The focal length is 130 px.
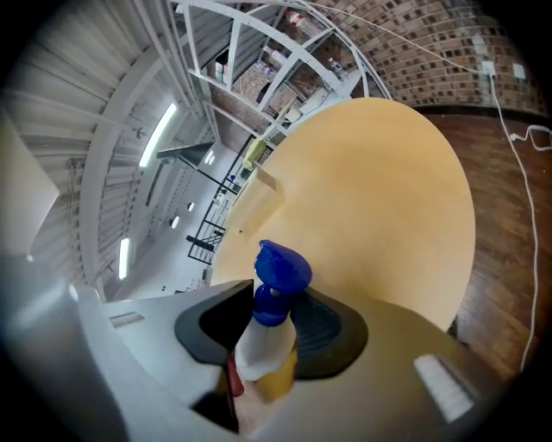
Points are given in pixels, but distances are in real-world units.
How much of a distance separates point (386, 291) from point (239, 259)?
41.9 centimetres

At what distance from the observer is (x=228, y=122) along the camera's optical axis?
3.13m

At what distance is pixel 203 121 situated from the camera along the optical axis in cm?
334.2

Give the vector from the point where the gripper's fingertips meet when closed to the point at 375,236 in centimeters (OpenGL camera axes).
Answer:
(11.9, 3.1, -1.5)

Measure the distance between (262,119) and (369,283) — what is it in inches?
120.32

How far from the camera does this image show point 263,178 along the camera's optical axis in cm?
43.1

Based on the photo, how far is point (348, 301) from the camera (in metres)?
0.12

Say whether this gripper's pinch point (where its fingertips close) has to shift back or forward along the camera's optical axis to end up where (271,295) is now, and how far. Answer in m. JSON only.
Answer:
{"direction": "back", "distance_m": 0.022}

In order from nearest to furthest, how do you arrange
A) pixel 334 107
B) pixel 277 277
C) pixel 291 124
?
pixel 277 277 < pixel 334 107 < pixel 291 124

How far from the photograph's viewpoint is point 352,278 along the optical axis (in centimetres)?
12.4

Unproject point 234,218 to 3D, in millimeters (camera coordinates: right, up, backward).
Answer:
(-156, -7, -496)

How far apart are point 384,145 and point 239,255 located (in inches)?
19.20

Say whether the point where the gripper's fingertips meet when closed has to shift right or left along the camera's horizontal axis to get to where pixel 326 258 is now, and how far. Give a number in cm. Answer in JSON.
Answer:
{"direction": "right", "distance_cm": 7.8}

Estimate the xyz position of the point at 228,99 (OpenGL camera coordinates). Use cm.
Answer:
(-94.0, 244.6, -209.1)

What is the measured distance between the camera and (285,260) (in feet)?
0.25

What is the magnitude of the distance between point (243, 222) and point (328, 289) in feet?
1.33

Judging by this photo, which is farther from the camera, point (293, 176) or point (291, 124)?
point (291, 124)

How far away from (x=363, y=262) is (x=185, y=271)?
17.674 feet

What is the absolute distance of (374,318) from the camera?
0.09m

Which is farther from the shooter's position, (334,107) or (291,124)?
(291,124)

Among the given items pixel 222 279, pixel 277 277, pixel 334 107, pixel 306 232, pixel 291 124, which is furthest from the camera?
pixel 291 124

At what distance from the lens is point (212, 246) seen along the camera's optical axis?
4265mm

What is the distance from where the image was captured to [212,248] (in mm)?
4266

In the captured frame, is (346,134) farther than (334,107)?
No

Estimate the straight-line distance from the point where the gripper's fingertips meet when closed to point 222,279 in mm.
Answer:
492

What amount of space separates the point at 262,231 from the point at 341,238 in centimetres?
24.2

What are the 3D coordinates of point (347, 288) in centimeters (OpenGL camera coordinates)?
(8.1, -8.0, -12.3)
